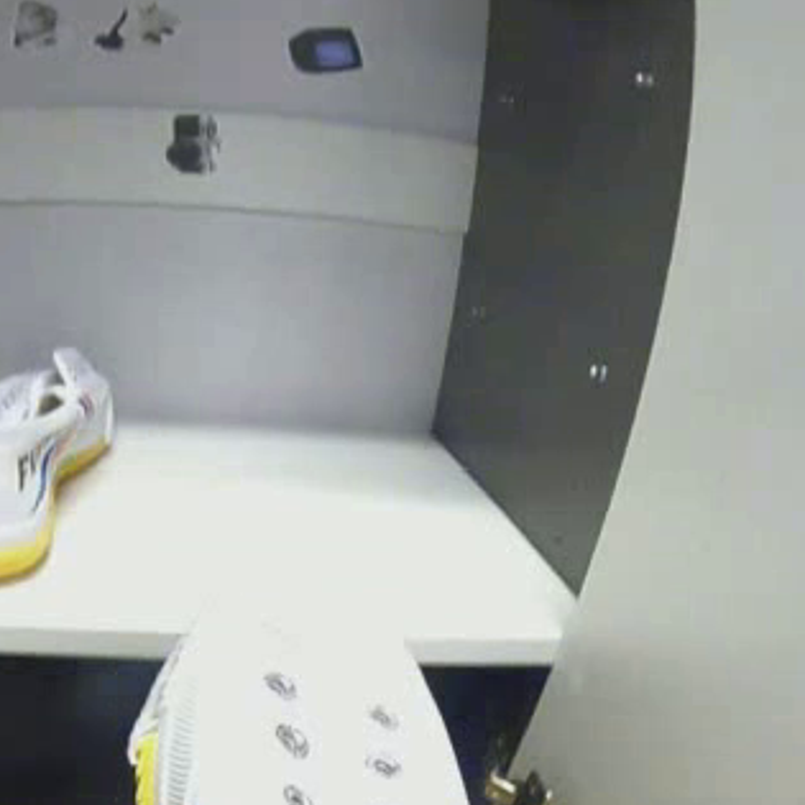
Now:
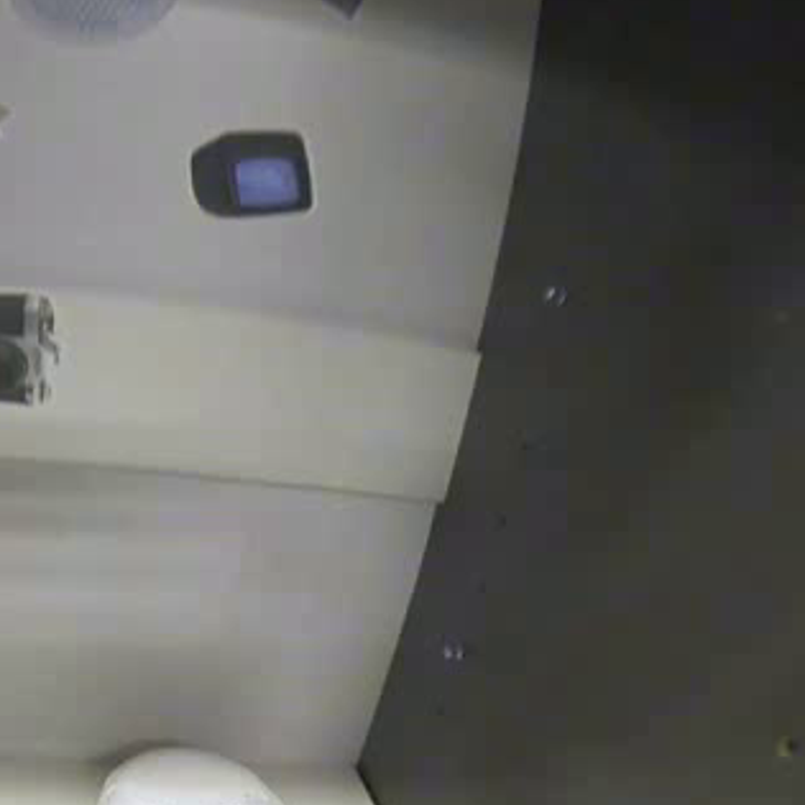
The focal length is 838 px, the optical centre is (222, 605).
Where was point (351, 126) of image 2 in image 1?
[382, 22]
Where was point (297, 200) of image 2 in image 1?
[354, 63]
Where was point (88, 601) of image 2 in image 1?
[246, 297]
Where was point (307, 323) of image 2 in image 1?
[368, 129]
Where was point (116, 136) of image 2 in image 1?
[244, 32]
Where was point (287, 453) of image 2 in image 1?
[364, 203]
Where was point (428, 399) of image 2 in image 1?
[447, 171]
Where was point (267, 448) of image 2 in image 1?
[351, 200]
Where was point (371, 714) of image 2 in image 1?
[438, 386]
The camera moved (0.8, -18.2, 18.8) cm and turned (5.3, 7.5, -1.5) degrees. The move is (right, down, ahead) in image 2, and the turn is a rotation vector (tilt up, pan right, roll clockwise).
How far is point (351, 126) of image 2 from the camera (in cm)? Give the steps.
In image 1: (382, 22)
Lens distortion: too large to triangulate
Depth ≈ 27.0 cm
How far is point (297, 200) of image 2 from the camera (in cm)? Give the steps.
In image 1: (354, 63)
Lens distortion: too large to triangulate
Depth ≈ 28.1 cm
